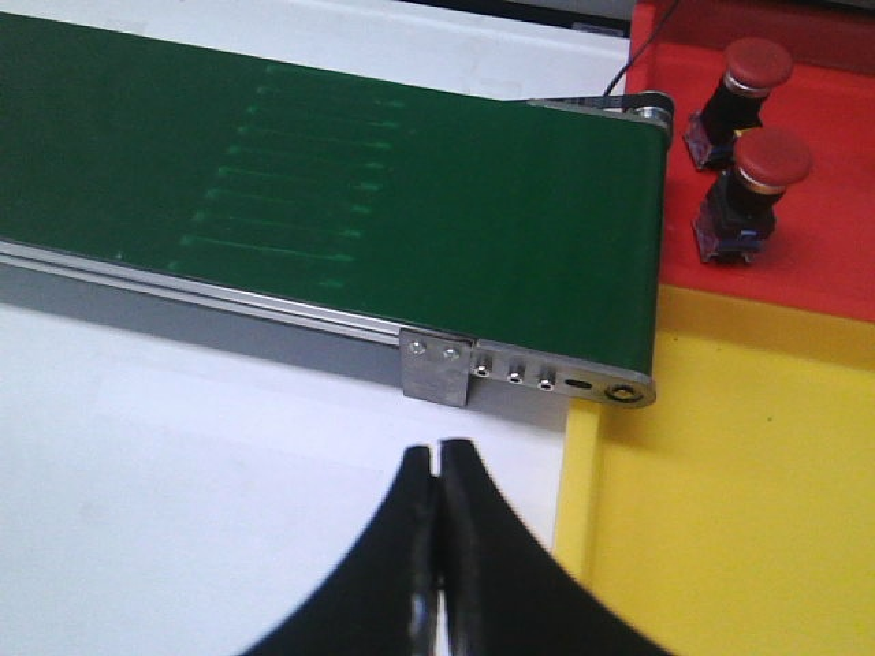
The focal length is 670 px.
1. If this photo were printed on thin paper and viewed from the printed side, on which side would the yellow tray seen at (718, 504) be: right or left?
right
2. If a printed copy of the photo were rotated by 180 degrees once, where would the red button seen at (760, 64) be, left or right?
left
